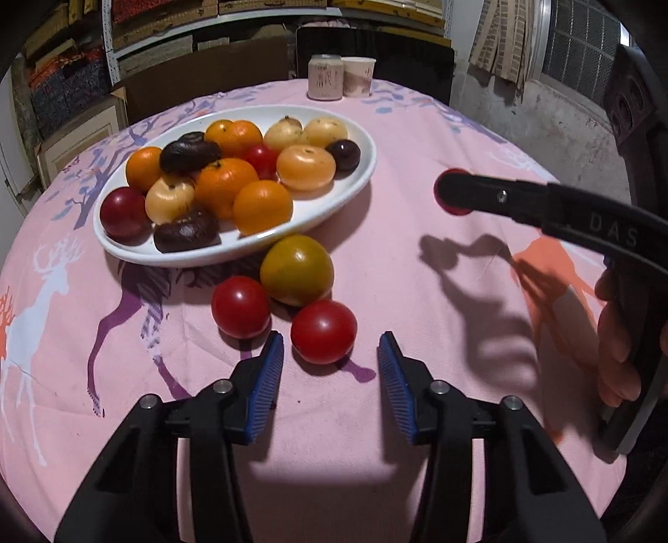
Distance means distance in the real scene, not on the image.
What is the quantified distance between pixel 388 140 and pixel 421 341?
254mm

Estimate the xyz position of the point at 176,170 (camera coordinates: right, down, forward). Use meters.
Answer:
(-0.106, -0.072, 0.144)

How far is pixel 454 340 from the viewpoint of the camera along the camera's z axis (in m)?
0.13

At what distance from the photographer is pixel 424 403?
0.07 m

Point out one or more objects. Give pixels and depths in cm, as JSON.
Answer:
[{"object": "white oval plate", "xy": [355, 184], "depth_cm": 15.1}, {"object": "yellow-green tomato", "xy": [297, 270], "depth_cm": 11.9}]

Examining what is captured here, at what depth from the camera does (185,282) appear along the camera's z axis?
0.14 meters

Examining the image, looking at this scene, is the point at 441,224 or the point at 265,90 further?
the point at 265,90

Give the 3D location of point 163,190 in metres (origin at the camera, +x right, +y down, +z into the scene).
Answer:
(-0.115, -0.058, 0.144)

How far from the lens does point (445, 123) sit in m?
0.31

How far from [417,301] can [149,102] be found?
1.39m

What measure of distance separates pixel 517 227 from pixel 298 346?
222mm

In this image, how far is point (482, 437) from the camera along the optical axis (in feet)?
0.20

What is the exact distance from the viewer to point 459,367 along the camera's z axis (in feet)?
0.38

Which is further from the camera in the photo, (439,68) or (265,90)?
(439,68)

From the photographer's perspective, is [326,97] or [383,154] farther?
[326,97]

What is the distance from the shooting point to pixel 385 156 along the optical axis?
252mm

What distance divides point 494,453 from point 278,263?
0.383ft

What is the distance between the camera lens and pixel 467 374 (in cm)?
11.4
